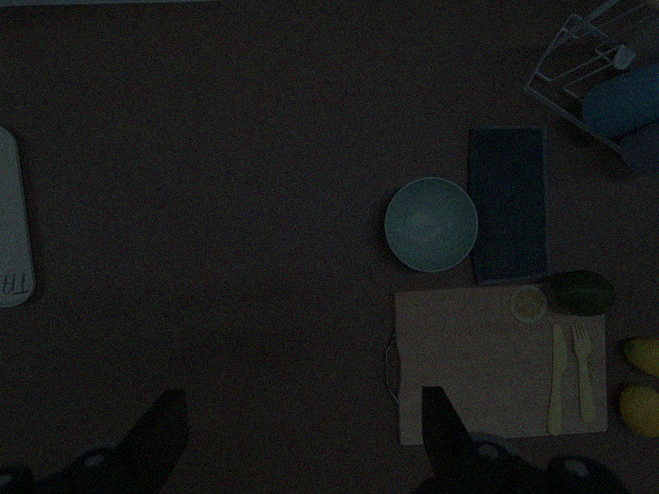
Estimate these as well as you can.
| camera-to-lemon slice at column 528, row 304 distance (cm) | 60.6 |
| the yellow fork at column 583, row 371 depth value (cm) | 61.3 |
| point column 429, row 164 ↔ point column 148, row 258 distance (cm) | 44.6 |
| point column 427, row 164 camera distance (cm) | 60.7 |
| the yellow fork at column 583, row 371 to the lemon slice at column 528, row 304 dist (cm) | 13.9 |
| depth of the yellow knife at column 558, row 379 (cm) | 61.2 |
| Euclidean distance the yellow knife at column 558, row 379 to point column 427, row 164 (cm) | 39.0 |
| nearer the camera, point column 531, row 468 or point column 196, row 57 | point column 531, row 468 |
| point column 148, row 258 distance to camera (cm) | 59.1 |
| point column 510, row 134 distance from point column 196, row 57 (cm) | 48.8 |
